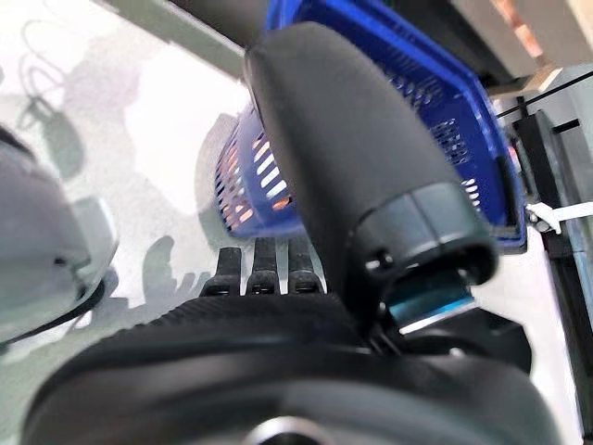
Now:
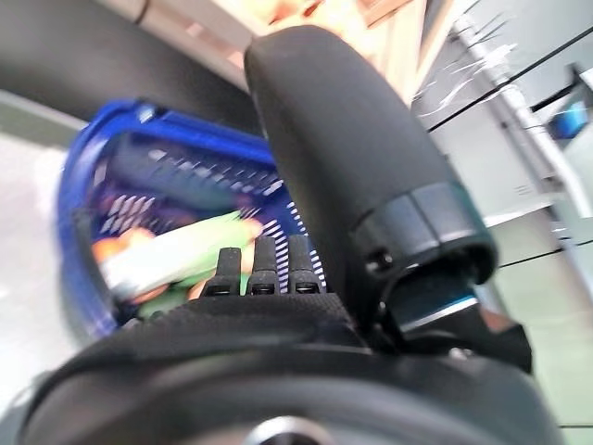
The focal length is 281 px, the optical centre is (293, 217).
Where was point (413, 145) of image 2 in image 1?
on the gripper
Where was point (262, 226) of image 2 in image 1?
hidden
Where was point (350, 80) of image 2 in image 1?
moved
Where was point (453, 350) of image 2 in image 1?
on the gripper
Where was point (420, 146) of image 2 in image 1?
on the gripper
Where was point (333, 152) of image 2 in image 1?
on the gripper
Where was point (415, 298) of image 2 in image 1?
on the gripper
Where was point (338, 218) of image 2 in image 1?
on the gripper
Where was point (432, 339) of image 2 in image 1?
on the gripper
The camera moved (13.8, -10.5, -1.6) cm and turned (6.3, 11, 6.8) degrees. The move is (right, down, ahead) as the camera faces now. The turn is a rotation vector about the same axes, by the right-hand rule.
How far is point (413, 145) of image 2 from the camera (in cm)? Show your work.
Same point in image 1: it moves with the camera, so can't triangulate
Depth ≈ 5.9 cm
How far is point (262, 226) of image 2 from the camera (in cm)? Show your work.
Same point in image 1: hidden, so can't triangulate
Depth ≈ 61.3 cm
